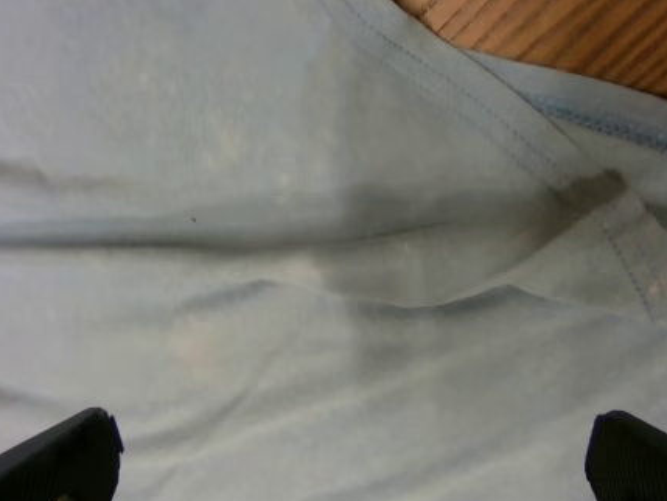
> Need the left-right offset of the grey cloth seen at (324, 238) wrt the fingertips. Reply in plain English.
Compared with the fingertips, the grey cloth seen at (324, 238) sits off to the side by 1.2cm to the left.
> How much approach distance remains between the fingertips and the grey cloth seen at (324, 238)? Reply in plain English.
In the pointing direction, the distance still to close between the jaws and the grey cloth seen at (324, 238) is 10.8cm.
